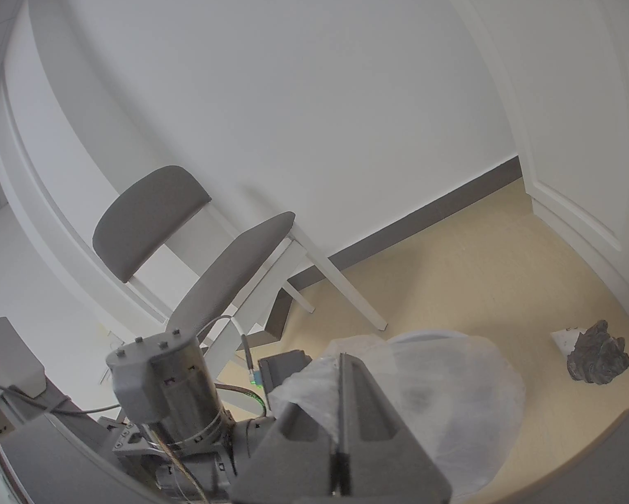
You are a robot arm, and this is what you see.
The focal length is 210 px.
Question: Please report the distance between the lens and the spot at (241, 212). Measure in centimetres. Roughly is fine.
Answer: 88 cm

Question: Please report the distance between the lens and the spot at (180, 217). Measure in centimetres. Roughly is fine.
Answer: 60 cm

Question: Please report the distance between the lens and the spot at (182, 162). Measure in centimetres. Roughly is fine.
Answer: 78 cm

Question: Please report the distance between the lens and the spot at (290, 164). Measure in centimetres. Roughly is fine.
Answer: 72 cm

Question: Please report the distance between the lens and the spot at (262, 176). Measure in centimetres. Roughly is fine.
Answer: 76 cm

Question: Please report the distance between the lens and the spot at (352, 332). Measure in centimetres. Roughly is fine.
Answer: 67 cm

